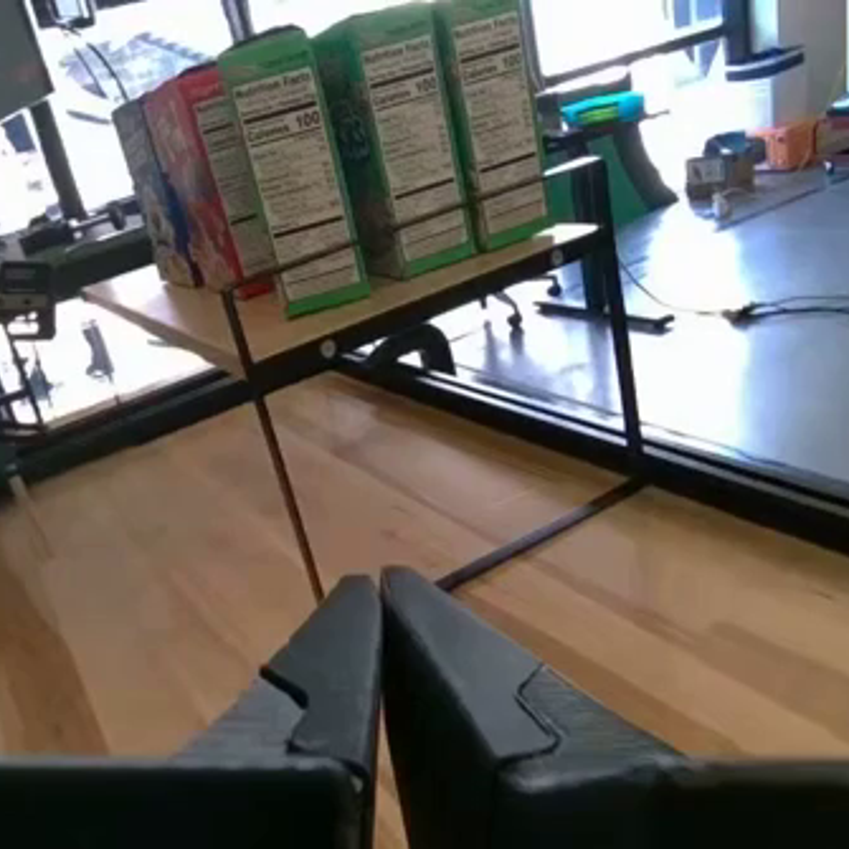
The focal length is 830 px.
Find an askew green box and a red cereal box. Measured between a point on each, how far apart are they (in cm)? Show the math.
Askew green box: pixel (376, 49), depth ≈ 36.8 cm
Red cereal box: pixel (201, 153), depth ≈ 44.1 cm
Difference in the image plane ≈ 9.0 cm
Depth difference = 44.1 − 36.8 = 7.3 cm
Total distance = √(difference in the image plane² + depth difference²) = √(9.0² + 7.3²) = 11.6 cm
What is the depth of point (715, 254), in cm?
371.4
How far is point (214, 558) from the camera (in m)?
0.518
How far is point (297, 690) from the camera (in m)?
0.069
